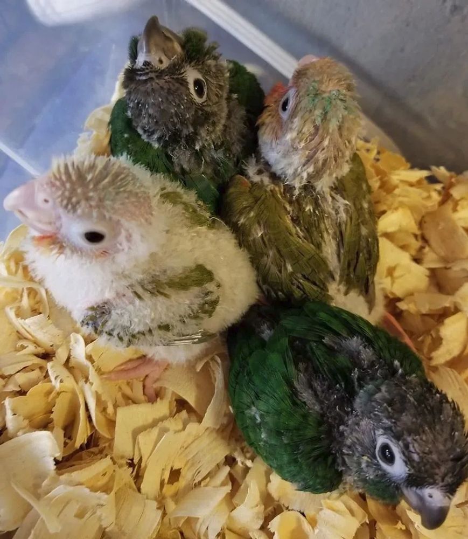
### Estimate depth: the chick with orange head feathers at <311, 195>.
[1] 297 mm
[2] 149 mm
[1]

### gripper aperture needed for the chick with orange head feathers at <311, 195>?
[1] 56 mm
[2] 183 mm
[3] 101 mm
[1]

